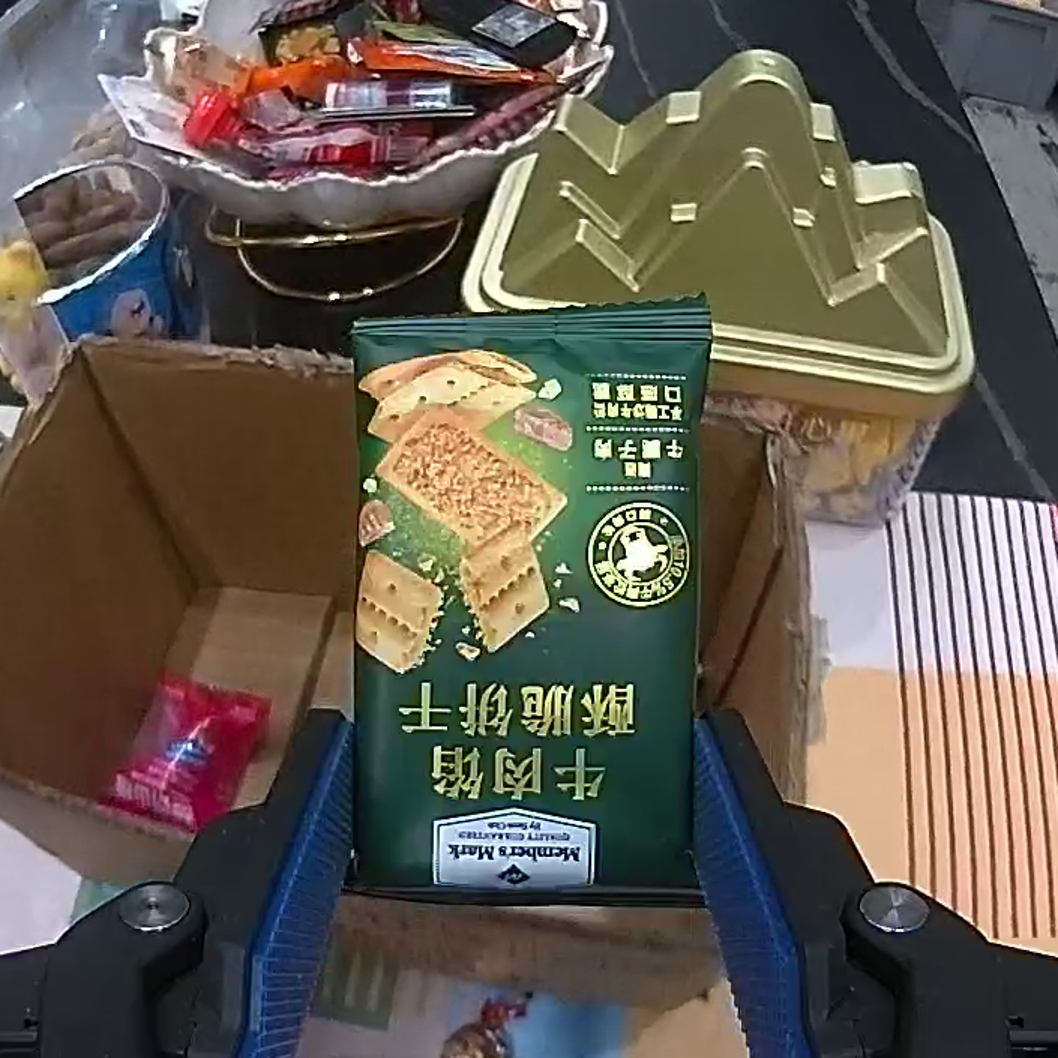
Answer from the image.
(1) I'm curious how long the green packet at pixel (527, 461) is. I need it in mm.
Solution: 80 mm.
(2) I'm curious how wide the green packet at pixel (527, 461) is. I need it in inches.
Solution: 1.8 in.
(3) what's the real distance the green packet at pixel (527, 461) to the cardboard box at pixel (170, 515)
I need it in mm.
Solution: 271 mm.
